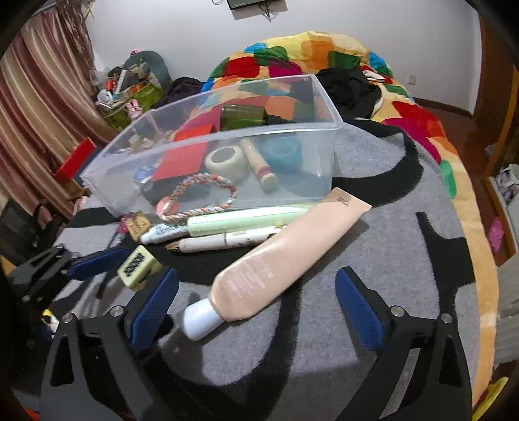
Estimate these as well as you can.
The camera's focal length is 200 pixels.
Q: After exchanging the two side halves of this picture, would the right half contain the mahjong tile near x=138, y=267?
A: Yes.
Q: If the mahjong tile near x=138, y=267 were slid straight up to the top edge of the photo, would it still be in the left half?
A: Yes.
